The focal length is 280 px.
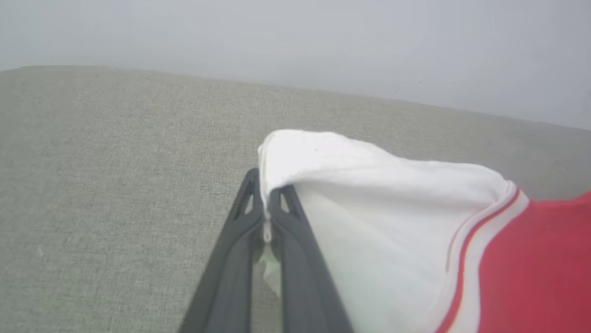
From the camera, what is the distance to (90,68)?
0.34 metres

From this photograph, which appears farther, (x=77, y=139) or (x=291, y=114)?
(x=291, y=114)

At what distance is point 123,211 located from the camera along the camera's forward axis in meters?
0.20

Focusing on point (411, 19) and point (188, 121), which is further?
point (411, 19)

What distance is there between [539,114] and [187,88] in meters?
0.79

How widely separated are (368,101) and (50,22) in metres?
0.53

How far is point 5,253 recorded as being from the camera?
0.16 metres

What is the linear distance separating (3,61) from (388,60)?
0.72 m

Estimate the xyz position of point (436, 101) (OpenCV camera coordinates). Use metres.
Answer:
(0.304, -0.140, 0.622)

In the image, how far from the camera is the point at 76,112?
267 millimetres

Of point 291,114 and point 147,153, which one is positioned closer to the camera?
point 147,153

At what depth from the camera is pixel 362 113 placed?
0.36 meters

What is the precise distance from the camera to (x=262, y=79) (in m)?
0.54

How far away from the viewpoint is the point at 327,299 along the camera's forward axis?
0.203ft

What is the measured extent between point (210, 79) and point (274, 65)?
0.644ft

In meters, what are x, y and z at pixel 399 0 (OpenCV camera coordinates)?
(0.173, -0.278, 0.468)

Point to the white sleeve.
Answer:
(370,201)

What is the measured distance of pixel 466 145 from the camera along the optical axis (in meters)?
0.35
